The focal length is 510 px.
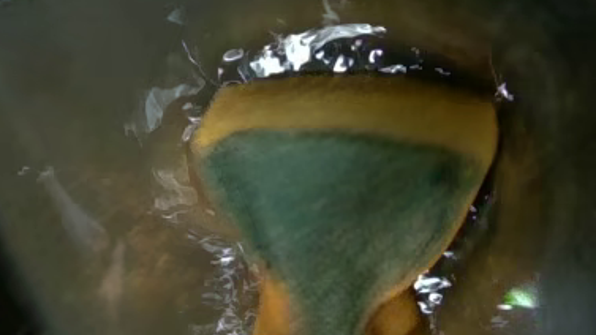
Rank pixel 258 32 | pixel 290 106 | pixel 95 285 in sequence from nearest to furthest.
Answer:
1. pixel 290 106
2. pixel 258 32
3. pixel 95 285

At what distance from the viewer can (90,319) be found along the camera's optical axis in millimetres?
150

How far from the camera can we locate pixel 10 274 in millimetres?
148

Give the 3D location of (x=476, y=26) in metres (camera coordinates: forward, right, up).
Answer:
(0.100, 0.034, 0.027)

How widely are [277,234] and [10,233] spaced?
0.095m

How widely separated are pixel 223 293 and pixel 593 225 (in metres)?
0.090

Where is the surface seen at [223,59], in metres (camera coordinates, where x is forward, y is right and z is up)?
(0.112, -0.016, 0.023)

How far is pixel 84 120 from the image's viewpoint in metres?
0.125

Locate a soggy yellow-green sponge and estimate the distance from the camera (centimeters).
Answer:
[335, 226], 8.9 centimeters

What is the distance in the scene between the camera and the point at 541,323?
0.120m

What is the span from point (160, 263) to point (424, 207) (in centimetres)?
7.9

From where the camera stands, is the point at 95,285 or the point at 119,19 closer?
the point at 119,19

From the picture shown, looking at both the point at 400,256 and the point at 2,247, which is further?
the point at 2,247

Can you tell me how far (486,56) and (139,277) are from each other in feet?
0.338

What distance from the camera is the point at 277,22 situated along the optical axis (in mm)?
107

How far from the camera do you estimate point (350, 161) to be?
0.085 m

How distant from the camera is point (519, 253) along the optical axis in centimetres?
11.5

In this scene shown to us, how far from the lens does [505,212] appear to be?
4.42 inches
